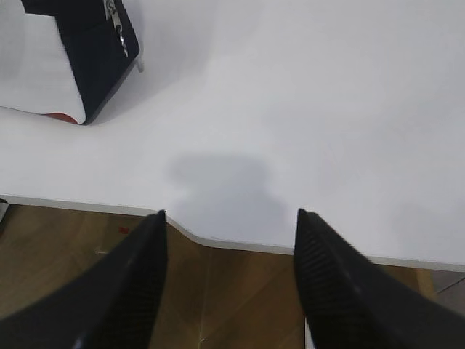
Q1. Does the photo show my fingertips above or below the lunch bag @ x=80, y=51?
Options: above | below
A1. below

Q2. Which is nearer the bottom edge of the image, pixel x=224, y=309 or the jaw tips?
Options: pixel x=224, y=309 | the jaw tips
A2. pixel x=224, y=309

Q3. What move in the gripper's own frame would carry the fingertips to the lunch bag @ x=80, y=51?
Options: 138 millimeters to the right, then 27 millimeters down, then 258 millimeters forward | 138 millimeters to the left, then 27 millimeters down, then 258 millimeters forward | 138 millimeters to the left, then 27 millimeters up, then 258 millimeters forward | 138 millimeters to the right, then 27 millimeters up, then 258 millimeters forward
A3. 138 millimeters to the left, then 27 millimeters up, then 258 millimeters forward

